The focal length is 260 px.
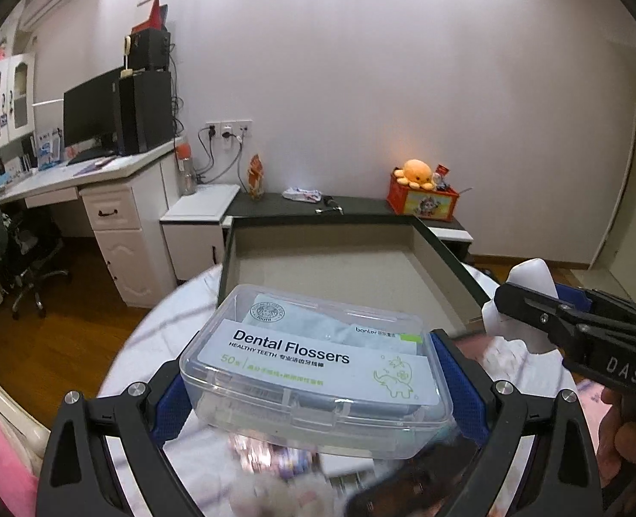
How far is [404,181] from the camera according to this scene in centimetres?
117.2

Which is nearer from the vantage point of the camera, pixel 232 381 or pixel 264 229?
pixel 232 381

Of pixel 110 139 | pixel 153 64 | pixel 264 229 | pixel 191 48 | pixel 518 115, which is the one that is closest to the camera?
pixel 264 229

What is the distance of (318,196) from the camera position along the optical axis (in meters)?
1.311

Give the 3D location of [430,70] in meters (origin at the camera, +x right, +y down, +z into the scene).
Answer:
(0.575, -0.960, 1.011)

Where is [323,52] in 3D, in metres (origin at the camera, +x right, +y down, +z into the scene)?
(0.026, -0.972, 0.973)

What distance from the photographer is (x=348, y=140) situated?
1.242 meters

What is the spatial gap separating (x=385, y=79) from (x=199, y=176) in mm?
1101

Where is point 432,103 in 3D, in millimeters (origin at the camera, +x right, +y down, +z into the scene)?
(601, -813, 1115)

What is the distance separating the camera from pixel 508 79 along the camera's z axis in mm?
973

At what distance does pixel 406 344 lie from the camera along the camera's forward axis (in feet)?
0.317

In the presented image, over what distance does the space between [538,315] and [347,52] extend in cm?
133.6

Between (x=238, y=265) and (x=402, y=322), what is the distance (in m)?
0.286

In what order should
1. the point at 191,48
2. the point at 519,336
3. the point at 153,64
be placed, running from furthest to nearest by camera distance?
the point at 191,48 → the point at 153,64 → the point at 519,336

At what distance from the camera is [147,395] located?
62 mm

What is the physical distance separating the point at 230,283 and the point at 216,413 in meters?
0.224

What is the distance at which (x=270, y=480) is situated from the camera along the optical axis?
14.7cm

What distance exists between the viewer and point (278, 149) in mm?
1257

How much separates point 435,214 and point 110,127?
1.774 metres

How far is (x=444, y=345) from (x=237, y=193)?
1.337 metres

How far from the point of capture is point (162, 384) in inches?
2.72

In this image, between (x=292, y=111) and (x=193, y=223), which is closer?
(x=193, y=223)
